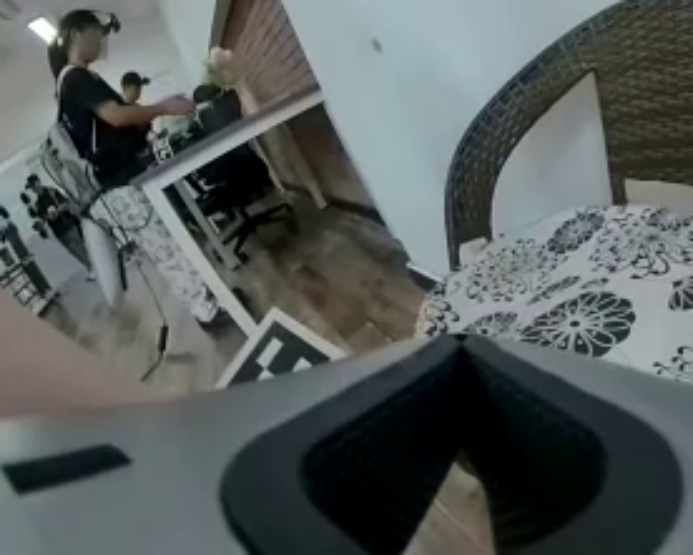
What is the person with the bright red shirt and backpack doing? The person with the backpack is wearing a black shirt, not a red one, and is reaching out over the table.
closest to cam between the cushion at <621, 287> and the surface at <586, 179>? the cushion at <621, 287>
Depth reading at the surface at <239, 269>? roughly 248 centimeters
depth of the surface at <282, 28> roughly 151 centimeters
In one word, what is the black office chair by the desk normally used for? Sitting
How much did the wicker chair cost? I can't tell the wicker chair's price from the photo.
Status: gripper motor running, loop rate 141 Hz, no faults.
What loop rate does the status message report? 141 Hz
